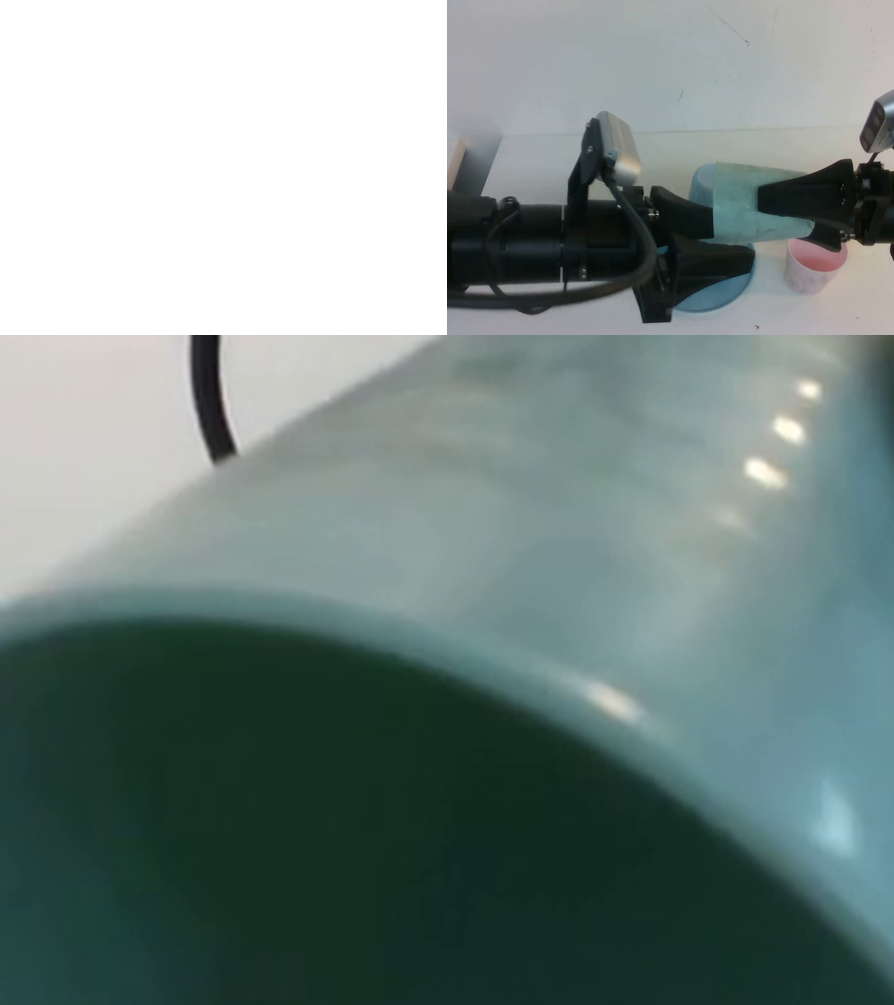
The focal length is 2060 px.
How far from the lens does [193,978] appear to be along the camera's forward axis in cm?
16.8

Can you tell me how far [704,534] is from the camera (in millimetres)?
115

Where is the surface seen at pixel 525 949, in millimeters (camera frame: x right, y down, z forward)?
(7, 25, 181)

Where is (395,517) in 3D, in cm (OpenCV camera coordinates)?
(-0.3, -0.8, 11.0)

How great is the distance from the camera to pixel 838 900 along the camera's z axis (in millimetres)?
97

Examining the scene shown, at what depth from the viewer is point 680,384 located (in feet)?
0.436

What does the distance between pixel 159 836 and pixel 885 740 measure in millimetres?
71

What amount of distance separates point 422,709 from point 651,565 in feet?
0.245

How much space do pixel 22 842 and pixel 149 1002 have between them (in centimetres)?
2.1

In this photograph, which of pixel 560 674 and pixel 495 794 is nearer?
pixel 560 674

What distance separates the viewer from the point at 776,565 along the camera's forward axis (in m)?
0.115

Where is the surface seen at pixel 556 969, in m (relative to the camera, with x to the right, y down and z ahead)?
(0.010, 0.026, 0.181)

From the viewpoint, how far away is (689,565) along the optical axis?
0.111 m

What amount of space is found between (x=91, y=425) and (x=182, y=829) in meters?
0.601

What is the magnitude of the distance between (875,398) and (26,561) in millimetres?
546

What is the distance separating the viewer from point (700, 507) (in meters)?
0.117

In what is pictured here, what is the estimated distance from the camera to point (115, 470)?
0.729m

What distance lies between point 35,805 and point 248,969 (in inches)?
1.14

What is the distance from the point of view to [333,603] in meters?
0.101
